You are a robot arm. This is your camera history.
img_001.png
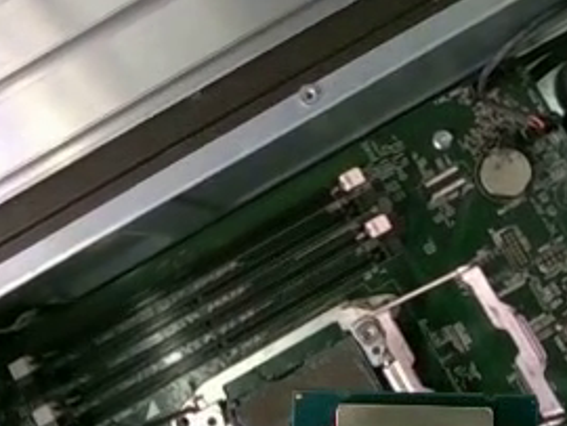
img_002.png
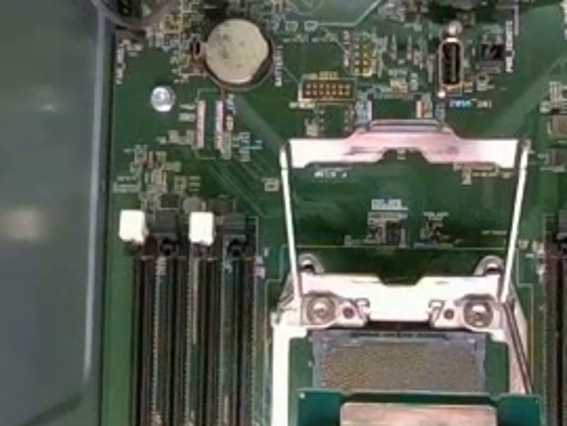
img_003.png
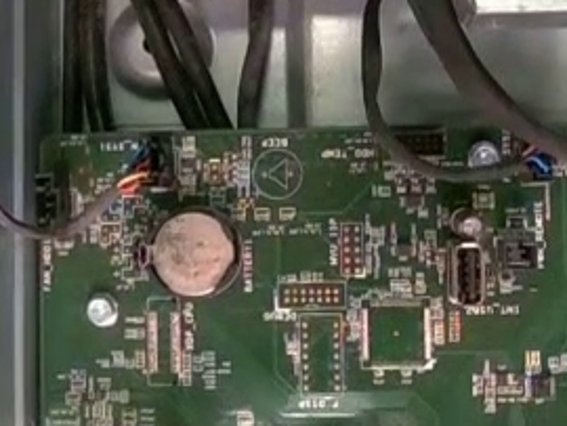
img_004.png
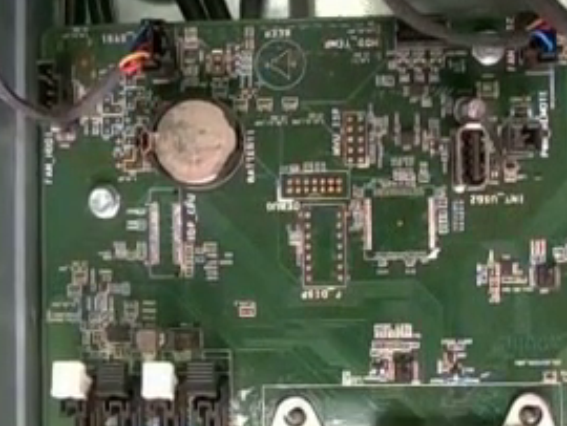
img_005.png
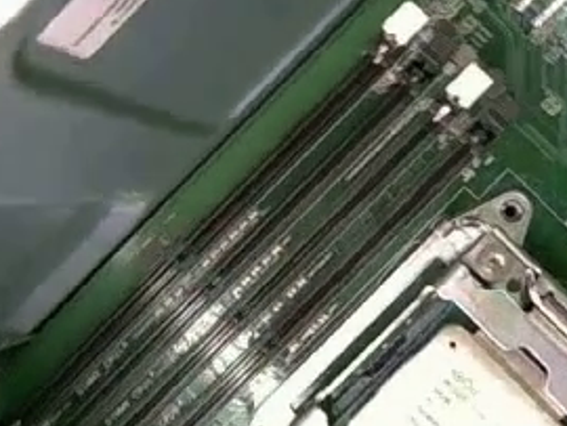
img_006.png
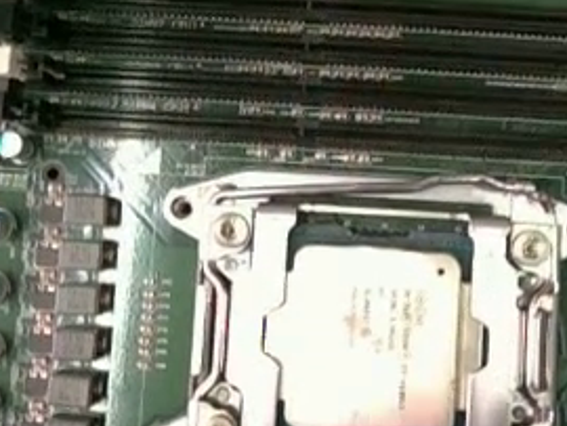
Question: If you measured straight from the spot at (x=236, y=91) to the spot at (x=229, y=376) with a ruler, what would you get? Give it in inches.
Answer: 2.6

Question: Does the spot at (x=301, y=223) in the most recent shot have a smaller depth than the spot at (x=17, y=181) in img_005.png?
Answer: No.

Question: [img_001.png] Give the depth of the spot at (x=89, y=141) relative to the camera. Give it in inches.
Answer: 14.4

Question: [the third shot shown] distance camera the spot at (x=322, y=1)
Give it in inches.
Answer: 8.6

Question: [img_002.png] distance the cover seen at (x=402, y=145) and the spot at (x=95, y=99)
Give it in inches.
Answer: 3.7

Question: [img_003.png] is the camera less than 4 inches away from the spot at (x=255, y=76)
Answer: No.

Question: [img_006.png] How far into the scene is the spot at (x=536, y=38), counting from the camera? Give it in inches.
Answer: 7.7

